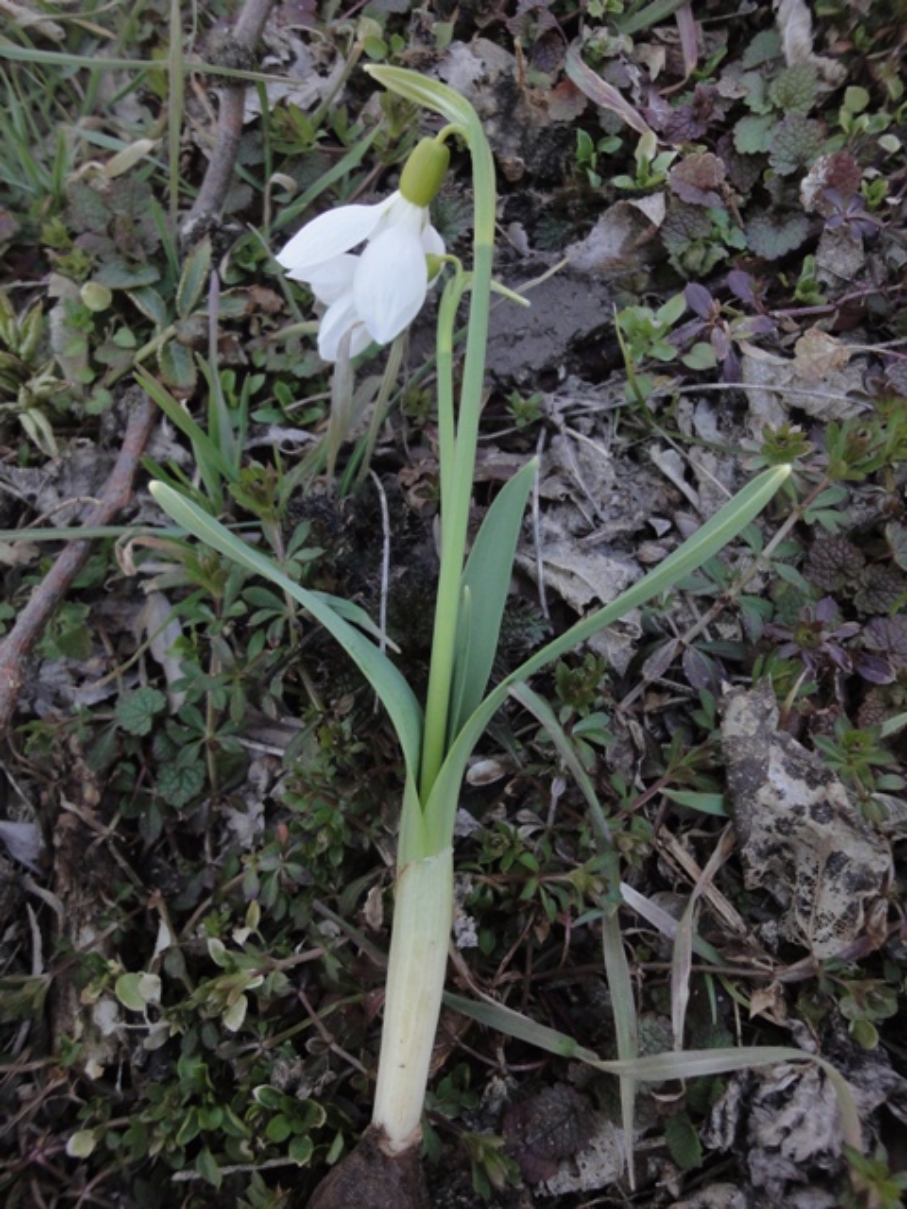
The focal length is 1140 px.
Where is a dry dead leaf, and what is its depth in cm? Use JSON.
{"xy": [800, 830], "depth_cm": 20.0}
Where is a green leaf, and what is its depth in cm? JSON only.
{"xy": [660, 1060], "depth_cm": 18.0}
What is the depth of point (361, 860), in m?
0.215
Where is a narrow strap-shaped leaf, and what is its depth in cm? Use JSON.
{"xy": [609, 922], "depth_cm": 19.3}
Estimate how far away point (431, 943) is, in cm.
17.9
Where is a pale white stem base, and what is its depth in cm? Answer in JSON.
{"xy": [414, 996], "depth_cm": 17.8}
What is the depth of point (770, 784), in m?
0.202
